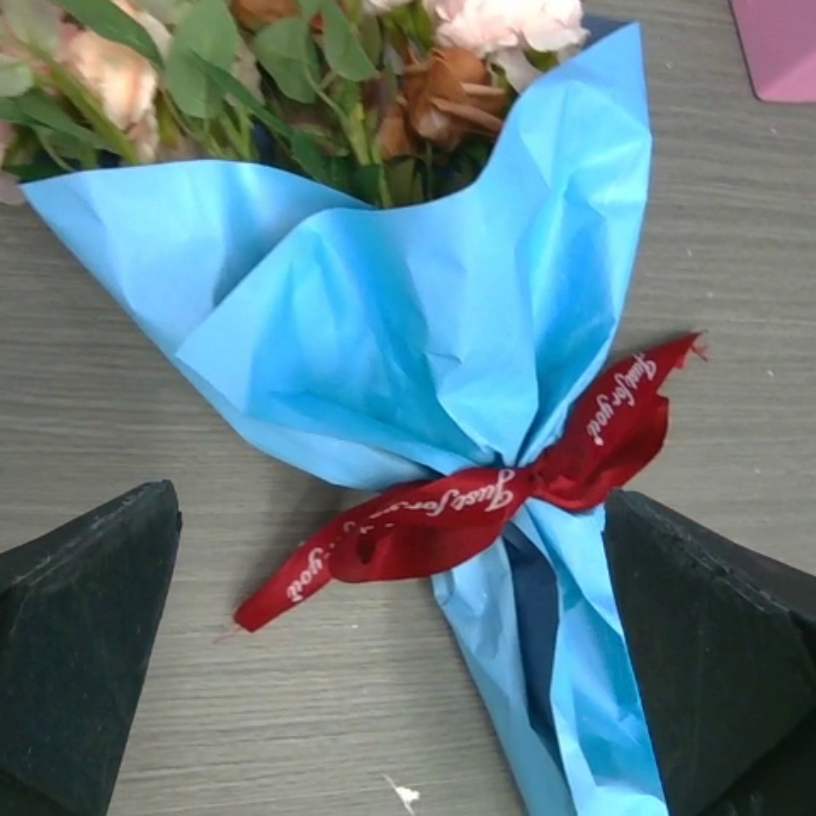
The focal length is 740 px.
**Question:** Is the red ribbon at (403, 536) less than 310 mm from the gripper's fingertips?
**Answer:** yes

